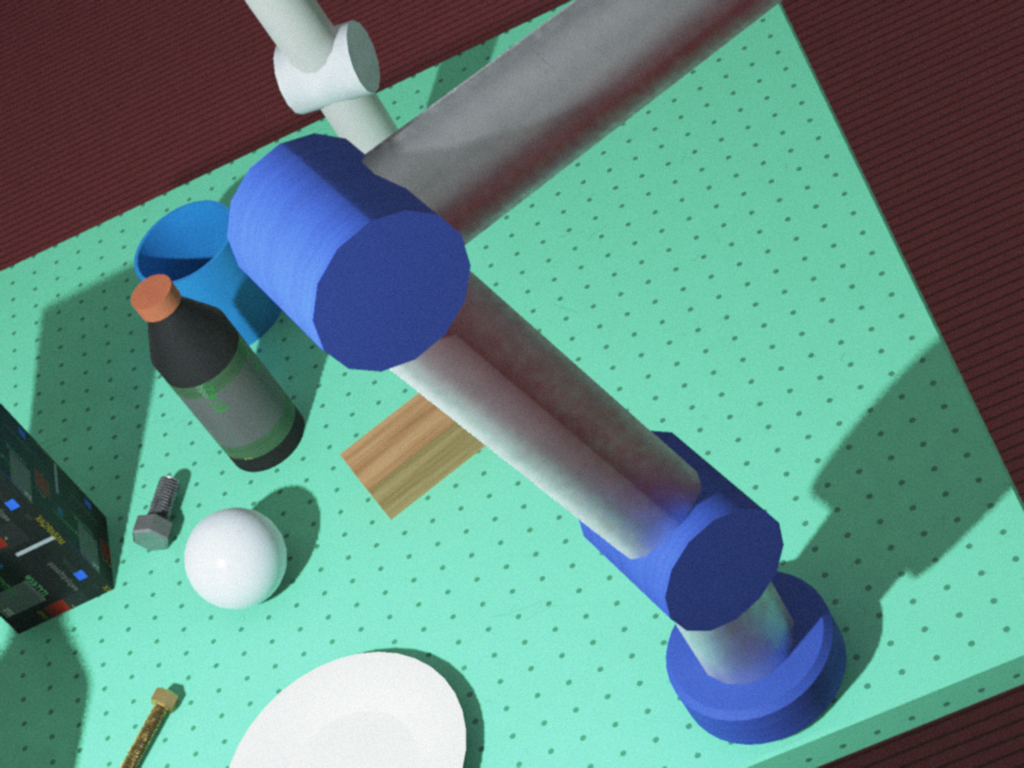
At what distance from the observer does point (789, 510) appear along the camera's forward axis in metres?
1.284

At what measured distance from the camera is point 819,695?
117.3 centimetres

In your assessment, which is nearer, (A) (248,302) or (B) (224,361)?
(B) (224,361)

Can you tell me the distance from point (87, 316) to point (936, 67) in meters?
1.114

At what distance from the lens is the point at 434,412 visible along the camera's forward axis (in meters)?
1.407

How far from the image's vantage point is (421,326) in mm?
901

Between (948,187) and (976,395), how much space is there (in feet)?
0.947

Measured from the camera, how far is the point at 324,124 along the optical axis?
67.47 inches

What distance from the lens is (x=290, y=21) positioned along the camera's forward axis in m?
1.439

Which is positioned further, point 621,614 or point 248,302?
point 248,302

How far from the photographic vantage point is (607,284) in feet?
4.817

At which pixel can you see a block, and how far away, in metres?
(409,454), 1.392 metres

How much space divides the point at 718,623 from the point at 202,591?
16.22 inches

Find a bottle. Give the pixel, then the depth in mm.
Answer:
(218, 376), 1422 mm

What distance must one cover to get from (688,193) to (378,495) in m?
0.311

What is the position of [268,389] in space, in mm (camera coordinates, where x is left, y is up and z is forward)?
(167, -4, 1460)

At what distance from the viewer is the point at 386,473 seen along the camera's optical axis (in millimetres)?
1390

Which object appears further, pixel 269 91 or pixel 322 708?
pixel 269 91

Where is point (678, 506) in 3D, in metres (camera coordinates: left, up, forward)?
(-0.083, -0.061, 1.067)
